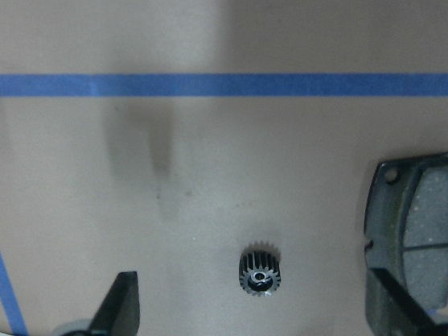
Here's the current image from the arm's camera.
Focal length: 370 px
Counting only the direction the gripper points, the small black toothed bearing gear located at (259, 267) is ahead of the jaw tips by 1.2 in.
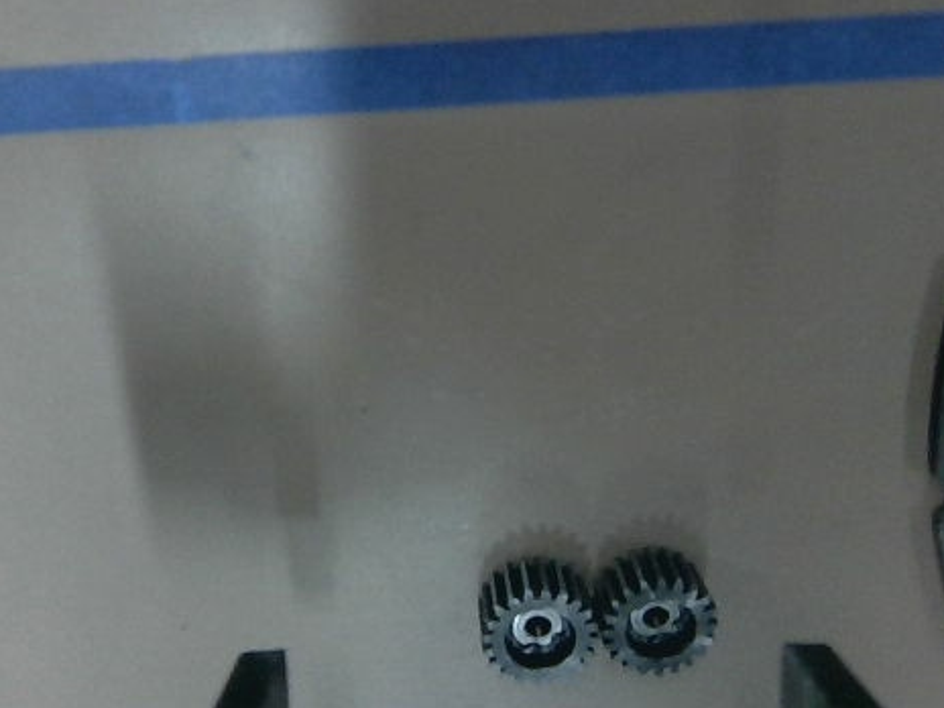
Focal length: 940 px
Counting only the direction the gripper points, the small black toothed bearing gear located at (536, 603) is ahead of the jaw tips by 0.7 in.
